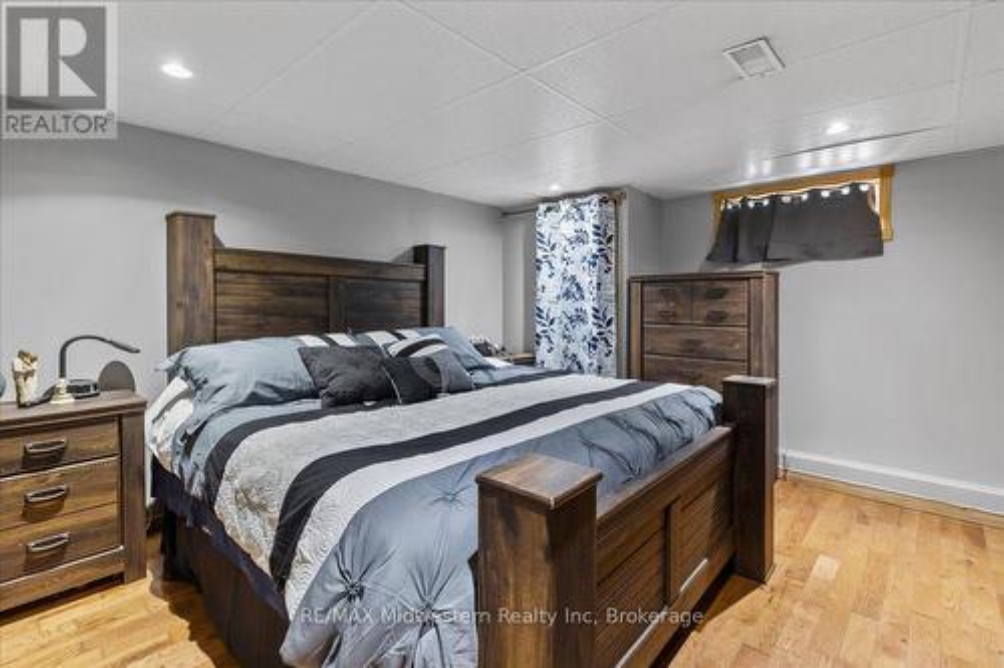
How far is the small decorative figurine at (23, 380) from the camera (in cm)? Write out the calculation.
Endpoints: (24, 350), (24, 405)
Actual size ≈ 23.5 cm
Size in pixels = 405 − 350 = 55 px
Focal length ≈ 500 px
Depth = focal length × actual size / size in pixels = 500 × 23.5 / 55 = 213.6 cm
